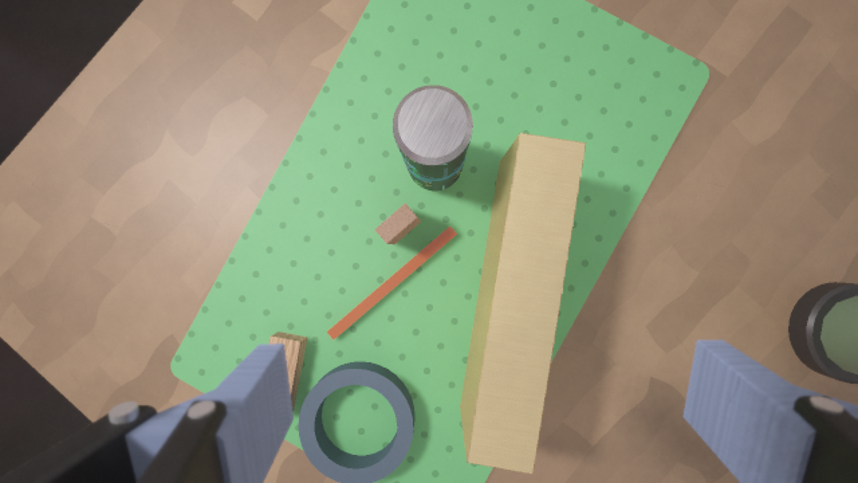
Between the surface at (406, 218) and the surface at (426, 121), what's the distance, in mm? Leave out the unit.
96

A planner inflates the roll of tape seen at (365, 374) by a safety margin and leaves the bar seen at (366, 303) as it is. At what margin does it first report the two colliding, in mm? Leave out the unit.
26

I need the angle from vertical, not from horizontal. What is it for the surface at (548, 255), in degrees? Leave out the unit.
90

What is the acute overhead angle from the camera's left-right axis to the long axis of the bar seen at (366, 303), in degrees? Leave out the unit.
41

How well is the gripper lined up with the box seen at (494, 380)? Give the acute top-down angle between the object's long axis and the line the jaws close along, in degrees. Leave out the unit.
80

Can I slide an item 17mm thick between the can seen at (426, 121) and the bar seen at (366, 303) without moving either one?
yes

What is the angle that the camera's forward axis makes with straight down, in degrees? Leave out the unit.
2

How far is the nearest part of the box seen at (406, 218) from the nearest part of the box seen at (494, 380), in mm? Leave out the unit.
65

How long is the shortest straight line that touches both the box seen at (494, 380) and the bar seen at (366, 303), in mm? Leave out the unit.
29

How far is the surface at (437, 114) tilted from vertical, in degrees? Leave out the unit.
90

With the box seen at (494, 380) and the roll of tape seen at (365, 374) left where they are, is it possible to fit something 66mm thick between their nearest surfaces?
no

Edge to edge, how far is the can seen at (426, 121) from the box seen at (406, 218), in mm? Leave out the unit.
23

